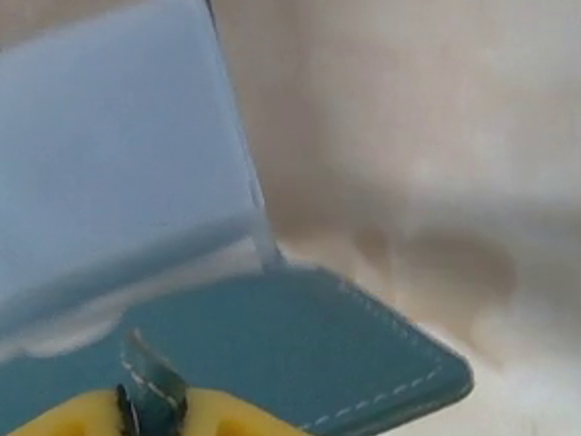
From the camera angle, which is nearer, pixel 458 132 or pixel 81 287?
pixel 81 287

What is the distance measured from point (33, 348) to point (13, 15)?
0.17 m

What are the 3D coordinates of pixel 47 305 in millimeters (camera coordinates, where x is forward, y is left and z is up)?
(160, 50, -18)

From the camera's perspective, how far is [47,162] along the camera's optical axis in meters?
0.16

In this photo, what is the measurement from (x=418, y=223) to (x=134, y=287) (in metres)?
0.07

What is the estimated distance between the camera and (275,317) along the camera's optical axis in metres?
0.14

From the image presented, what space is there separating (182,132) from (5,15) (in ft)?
0.52

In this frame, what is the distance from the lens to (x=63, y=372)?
0.14 metres

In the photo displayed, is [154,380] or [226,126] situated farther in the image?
[226,126]

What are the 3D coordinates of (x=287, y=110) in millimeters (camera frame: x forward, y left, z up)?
(223, 1, 30)

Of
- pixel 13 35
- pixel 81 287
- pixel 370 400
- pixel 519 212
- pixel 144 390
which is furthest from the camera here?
pixel 13 35

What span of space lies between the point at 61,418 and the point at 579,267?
134 mm

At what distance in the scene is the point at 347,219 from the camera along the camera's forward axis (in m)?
0.21

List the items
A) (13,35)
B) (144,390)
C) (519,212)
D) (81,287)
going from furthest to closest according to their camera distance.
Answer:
(13,35) > (519,212) > (81,287) > (144,390)

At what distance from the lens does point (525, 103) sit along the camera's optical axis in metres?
0.20

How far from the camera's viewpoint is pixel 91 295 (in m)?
0.16

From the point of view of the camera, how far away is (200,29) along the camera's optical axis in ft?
0.55

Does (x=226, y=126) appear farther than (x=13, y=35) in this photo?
No

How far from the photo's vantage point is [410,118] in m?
0.21

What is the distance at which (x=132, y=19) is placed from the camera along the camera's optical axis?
0.533 ft

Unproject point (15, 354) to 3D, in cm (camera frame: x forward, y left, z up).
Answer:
(15.4, 5.5, -2.7)

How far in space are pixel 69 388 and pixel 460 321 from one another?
9.6 cm

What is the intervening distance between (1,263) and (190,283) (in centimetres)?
3.9
